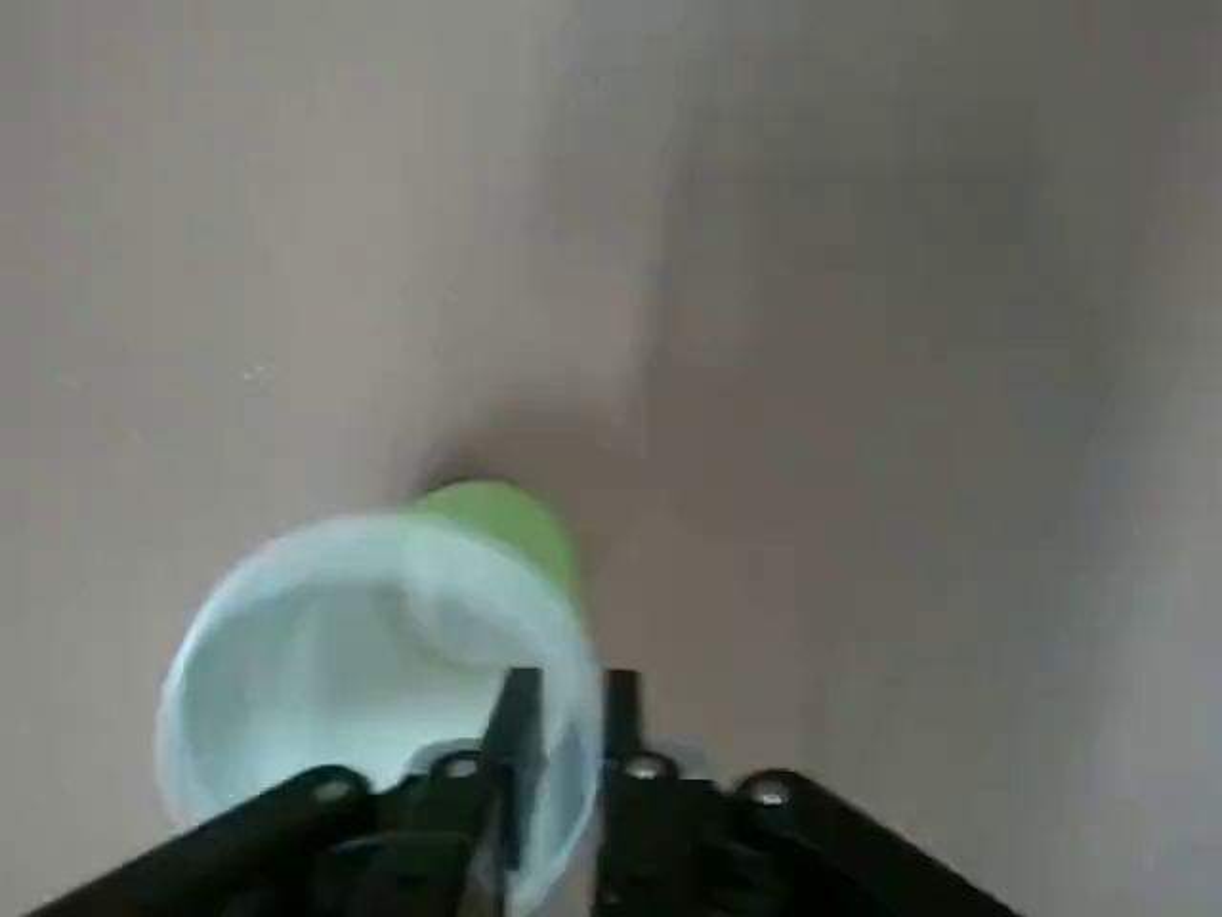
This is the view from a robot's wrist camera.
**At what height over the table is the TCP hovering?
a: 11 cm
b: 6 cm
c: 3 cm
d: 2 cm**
b

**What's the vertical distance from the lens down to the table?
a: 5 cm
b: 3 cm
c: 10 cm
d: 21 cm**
d

